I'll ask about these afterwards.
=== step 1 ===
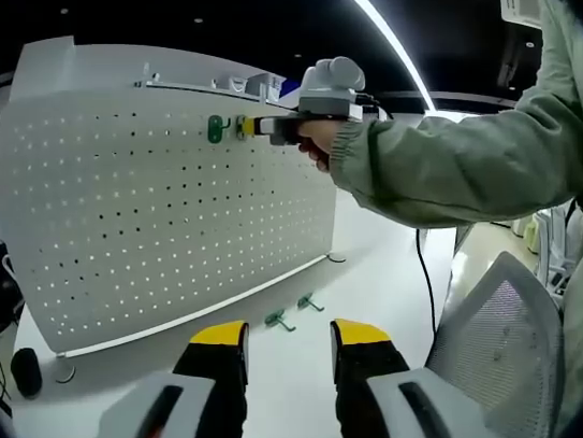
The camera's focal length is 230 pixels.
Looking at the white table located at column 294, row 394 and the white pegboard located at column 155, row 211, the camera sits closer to the white table.
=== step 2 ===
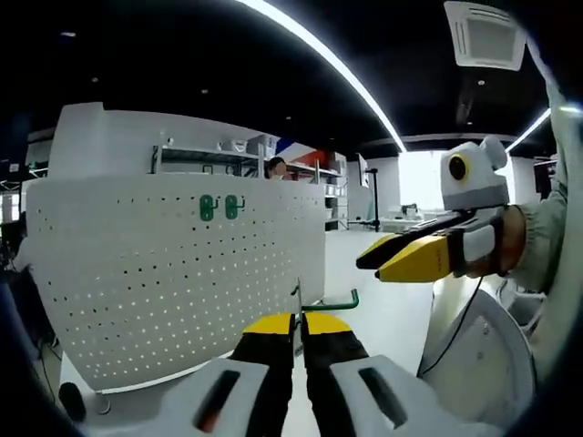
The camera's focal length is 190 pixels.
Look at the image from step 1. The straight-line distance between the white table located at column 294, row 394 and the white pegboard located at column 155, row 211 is 30.3 cm.
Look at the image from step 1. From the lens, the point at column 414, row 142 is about 18.3 cm away.
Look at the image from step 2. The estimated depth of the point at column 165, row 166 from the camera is 214.5 cm.
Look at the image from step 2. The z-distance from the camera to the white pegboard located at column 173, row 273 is 25.6 cm.
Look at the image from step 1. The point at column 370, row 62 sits 311.5 cm from the camera.
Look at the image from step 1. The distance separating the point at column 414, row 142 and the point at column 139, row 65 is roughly 301.9 cm.
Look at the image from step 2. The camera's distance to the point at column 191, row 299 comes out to 27.8 cm.
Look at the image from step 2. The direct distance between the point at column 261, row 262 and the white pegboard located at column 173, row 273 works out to 19.0 cm.
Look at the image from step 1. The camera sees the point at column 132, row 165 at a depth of 23.6 cm.
